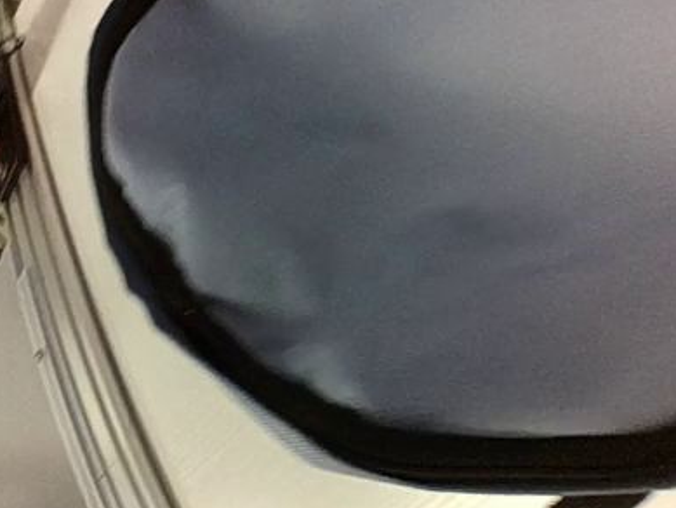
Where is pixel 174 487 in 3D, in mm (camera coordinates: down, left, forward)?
(151, 105, 358)

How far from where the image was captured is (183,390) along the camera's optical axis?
1.167ft

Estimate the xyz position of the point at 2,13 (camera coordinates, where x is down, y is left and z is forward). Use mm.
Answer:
(-297, 415, 621)

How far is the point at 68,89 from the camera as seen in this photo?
49.2 cm

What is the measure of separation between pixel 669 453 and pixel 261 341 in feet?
0.501

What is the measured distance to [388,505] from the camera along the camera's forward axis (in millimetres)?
260

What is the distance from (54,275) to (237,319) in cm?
30.3

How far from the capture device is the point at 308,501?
289 millimetres

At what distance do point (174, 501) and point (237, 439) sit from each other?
83mm

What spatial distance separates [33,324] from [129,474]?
0.176m

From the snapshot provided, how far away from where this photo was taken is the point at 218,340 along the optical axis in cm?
22.5

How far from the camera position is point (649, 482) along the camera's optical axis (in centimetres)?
17.7

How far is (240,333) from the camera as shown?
22.4 cm

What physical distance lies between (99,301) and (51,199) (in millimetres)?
123

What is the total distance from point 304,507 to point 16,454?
0.374 metres

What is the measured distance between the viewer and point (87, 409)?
0.411 meters

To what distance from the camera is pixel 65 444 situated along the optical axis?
0.426 metres

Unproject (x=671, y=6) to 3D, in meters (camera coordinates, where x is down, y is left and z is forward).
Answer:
(-0.090, -0.122, 0.183)
